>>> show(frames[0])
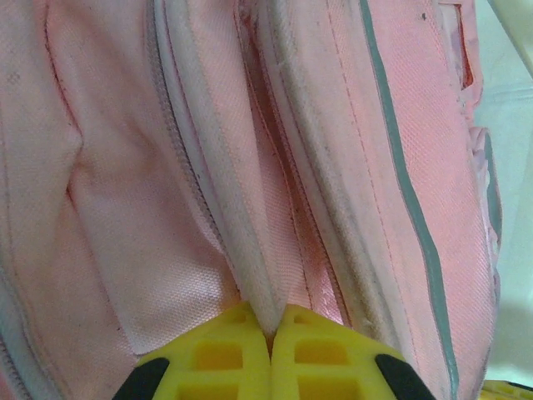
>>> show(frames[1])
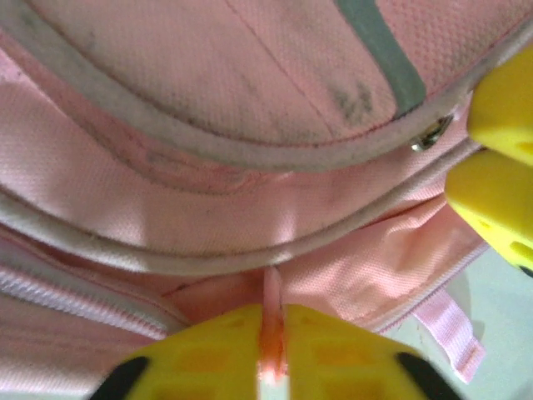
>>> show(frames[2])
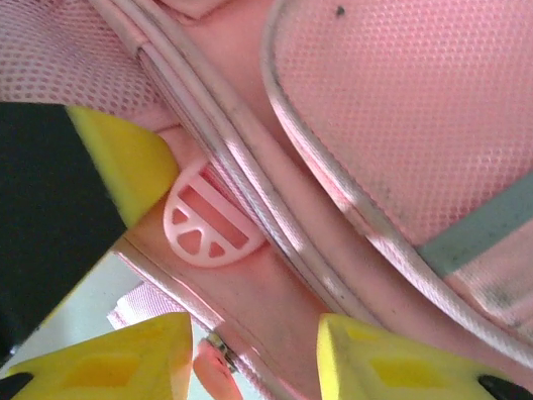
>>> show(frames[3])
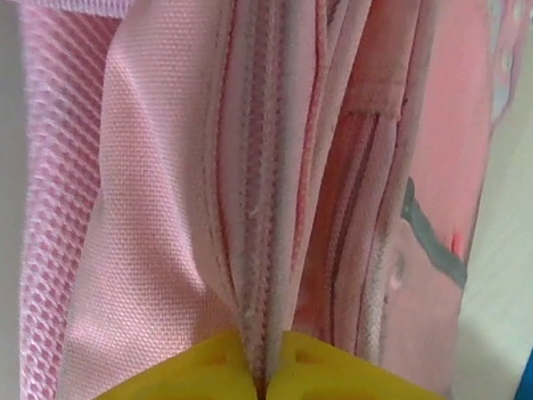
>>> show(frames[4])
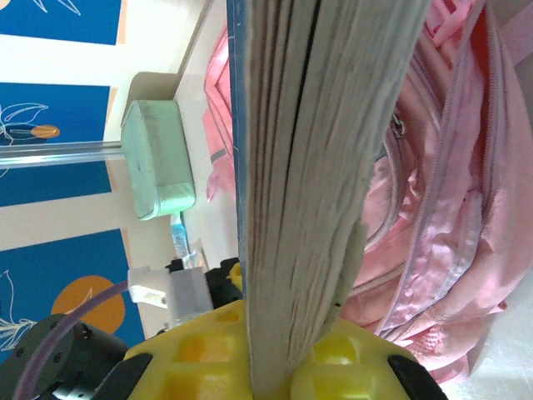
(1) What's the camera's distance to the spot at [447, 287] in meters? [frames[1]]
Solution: I'd estimate 0.203 m.
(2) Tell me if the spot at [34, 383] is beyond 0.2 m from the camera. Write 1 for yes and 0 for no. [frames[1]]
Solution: 0
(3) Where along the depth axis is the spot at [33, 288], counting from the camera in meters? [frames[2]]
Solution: Approximately 0.085 m.
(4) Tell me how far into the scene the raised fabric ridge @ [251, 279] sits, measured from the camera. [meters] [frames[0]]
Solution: 0.076 m.
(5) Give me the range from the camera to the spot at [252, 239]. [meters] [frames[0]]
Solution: Around 0.076 m.
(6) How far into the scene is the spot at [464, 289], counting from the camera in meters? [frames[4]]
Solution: 0.204 m, roughly.
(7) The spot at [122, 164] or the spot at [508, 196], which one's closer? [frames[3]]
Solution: The closer one is the spot at [122, 164].
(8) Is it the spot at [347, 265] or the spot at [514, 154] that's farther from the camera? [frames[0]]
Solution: The spot at [514, 154] is the more distant one.
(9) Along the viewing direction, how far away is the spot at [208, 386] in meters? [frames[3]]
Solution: About 0.073 m from the camera.
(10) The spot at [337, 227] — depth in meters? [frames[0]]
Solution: Maybe 0.087 m.
